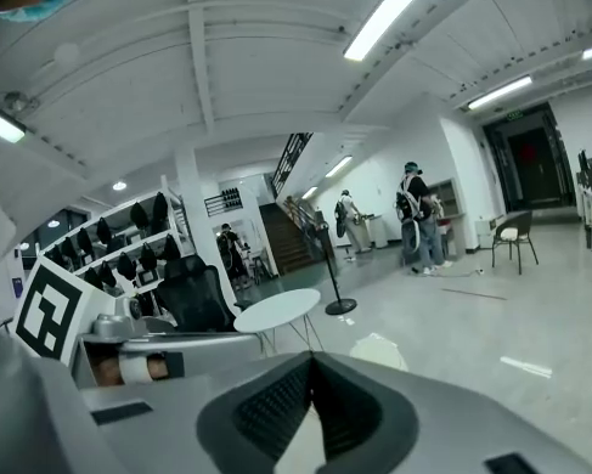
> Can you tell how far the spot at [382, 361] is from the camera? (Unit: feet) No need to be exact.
2 feet
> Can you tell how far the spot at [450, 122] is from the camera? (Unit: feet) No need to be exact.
8 feet
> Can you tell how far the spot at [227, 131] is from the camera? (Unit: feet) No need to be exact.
8 feet
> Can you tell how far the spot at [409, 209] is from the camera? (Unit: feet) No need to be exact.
7 feet
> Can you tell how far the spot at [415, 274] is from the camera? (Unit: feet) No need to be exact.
8 feet
